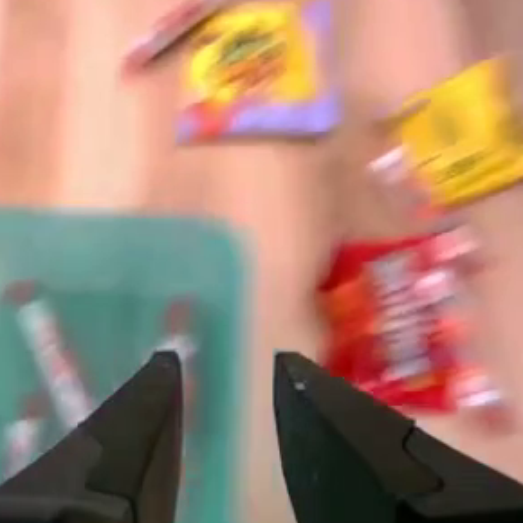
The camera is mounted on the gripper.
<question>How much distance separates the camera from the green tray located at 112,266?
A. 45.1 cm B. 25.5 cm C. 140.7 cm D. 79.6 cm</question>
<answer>B.</answer>
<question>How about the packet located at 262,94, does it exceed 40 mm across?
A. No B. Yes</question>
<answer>B.</answer>
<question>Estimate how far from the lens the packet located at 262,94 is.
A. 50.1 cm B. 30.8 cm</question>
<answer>B.</answer>
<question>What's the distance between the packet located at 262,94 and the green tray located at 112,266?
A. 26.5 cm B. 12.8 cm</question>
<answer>B.</answer>
